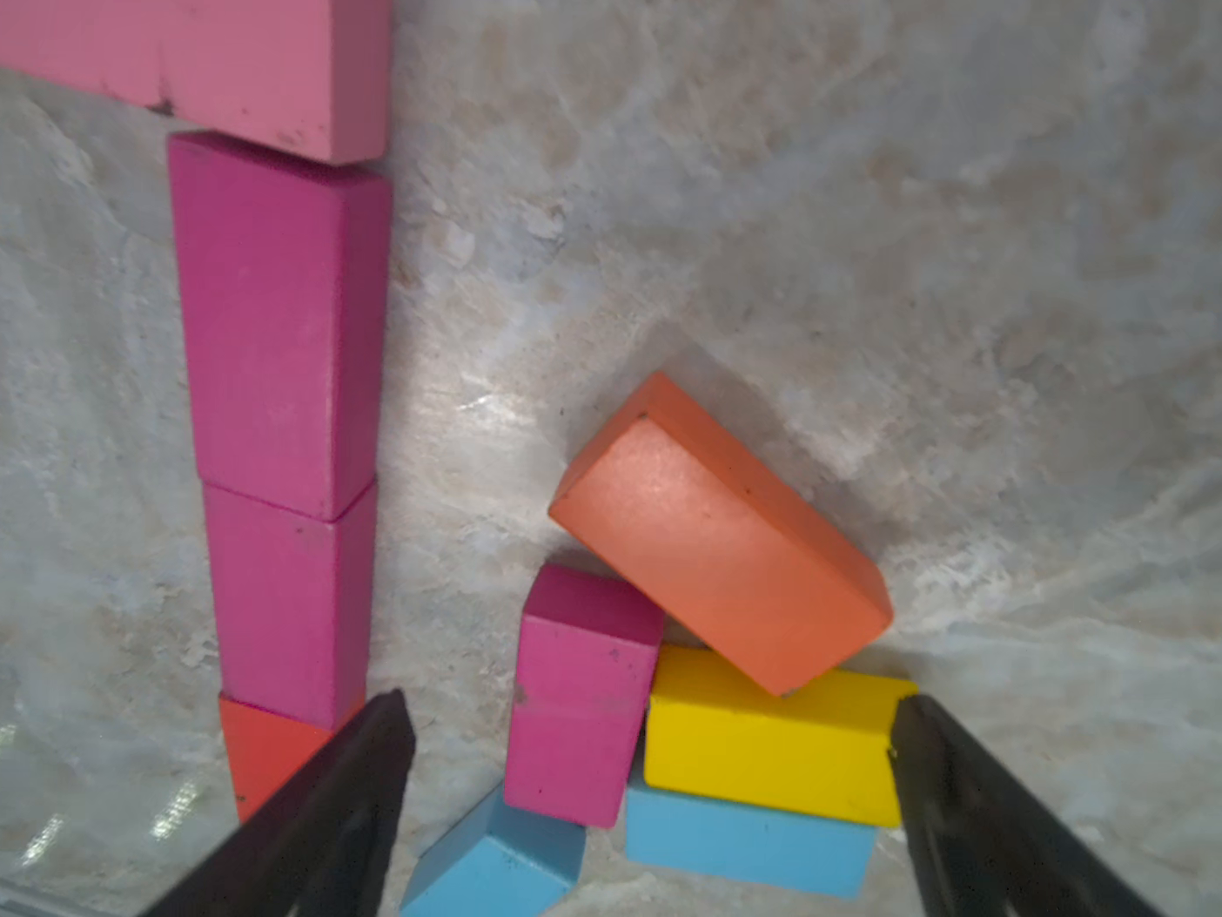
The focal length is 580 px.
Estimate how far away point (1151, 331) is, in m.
0.097
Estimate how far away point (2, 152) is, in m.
0.109
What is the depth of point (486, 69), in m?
0.092
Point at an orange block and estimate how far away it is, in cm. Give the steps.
Location: (721, 540)
Opposite edges: (669, 613), (784, 483)
Apparent size = sqrt((784 - 669)^2 + (613 - 483)^2) = 174 px
True size ≈ 3.2 cm
Depth = focal length * true size / apparent size = 580 * 3.2 / 174 = 10.7 cm
